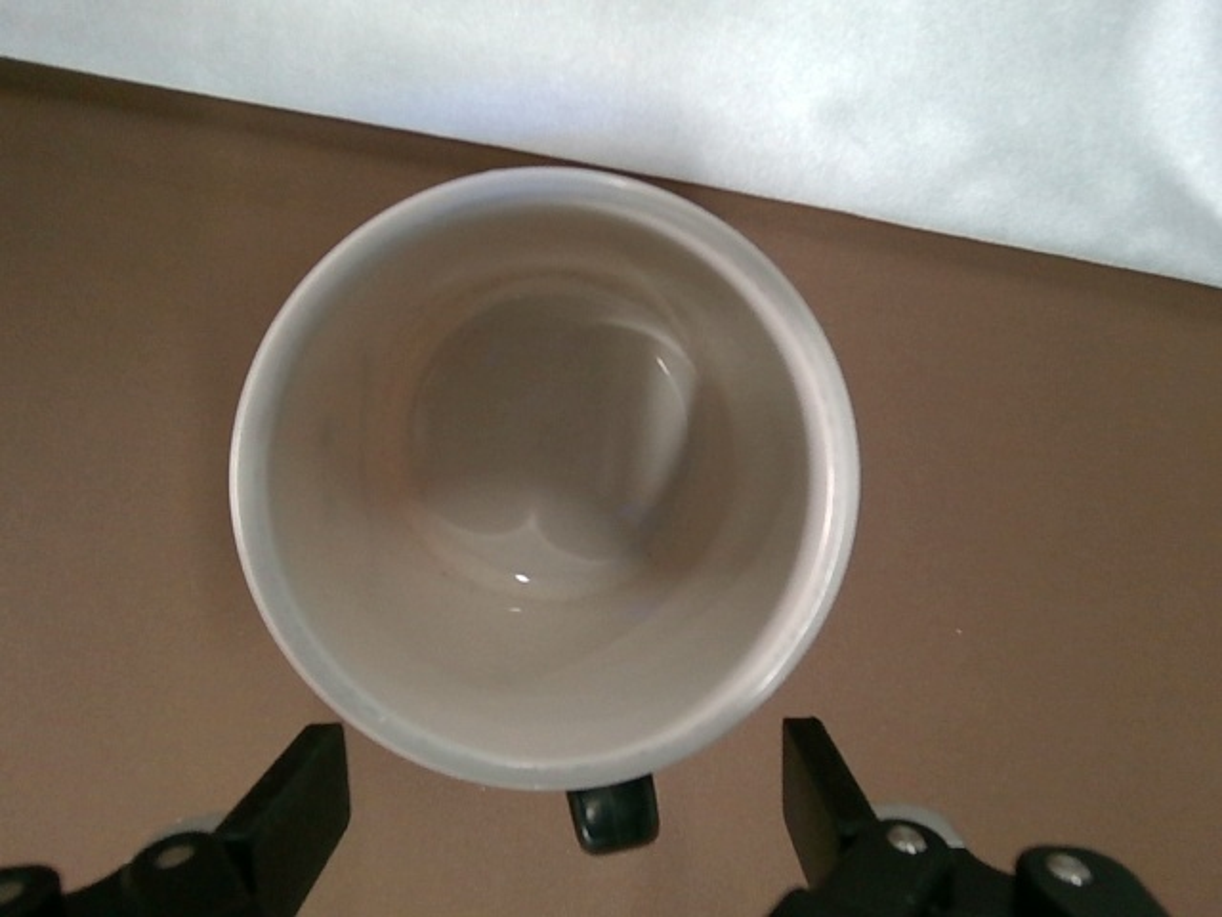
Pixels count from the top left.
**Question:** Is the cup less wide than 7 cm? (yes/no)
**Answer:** no

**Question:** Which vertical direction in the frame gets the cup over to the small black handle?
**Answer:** down

